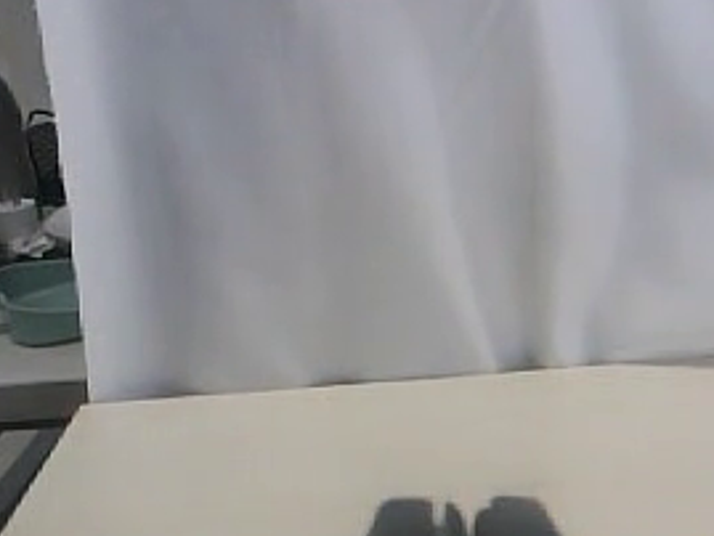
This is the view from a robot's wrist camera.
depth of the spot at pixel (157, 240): 72.5 cm.
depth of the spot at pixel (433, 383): 72.6 cm.
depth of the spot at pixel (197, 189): 71.4 cm.
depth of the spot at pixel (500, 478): 61.3 cm.
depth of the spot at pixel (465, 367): 73.0 cm.
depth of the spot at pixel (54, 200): 119.6 cm.
